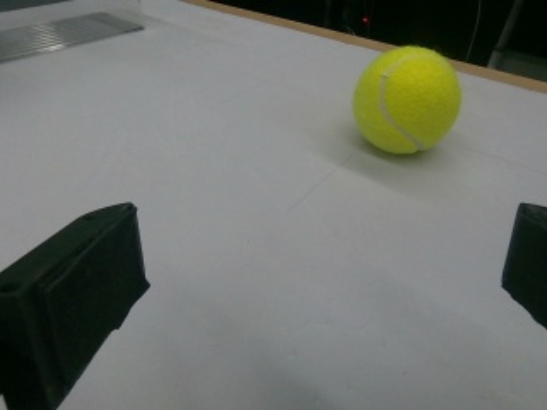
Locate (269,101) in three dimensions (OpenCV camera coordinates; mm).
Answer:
(-3, -85, 305)

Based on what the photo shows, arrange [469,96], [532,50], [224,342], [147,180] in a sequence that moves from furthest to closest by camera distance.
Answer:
[532,50], [469,96], [147,180], [224,342]

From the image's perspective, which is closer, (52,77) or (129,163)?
(129,163)

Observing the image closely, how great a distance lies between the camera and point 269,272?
169mm

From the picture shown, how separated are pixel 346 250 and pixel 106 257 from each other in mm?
126

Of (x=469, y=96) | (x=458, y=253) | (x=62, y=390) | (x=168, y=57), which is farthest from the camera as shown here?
(x=168, y=57)

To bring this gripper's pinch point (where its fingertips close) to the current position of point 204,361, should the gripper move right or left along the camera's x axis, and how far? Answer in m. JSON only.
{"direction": "left", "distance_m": 0.040}

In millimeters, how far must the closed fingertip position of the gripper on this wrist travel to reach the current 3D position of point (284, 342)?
56

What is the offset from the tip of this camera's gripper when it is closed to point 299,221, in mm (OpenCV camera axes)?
(0, 0, 84)

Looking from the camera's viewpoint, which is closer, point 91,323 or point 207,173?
point 91,323

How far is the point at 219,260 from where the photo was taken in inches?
6.87

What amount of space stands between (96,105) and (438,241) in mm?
265

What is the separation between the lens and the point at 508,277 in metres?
0.086

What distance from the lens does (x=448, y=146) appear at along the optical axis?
257 mm

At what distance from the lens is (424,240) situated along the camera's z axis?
186 millimetres

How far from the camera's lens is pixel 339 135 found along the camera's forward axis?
0.865ft

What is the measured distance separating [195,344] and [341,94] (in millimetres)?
245

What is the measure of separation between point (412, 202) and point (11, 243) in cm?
20.7

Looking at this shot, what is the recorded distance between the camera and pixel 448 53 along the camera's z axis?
144.3 cm

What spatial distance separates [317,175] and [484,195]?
0.101m

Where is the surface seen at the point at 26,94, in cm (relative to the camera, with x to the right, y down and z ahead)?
(-19.7, -8.8, 30.4)

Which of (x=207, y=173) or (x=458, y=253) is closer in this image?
(x=458, y=253)

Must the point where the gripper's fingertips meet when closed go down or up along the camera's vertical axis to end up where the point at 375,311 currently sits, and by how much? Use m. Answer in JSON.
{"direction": "down", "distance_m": 0.036}

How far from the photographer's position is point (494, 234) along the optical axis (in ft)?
0.622

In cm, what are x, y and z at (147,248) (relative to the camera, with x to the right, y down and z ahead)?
(-6.0, 2.1, 18.0)

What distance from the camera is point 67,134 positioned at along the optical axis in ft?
0.849

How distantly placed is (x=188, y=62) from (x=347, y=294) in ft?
0.971
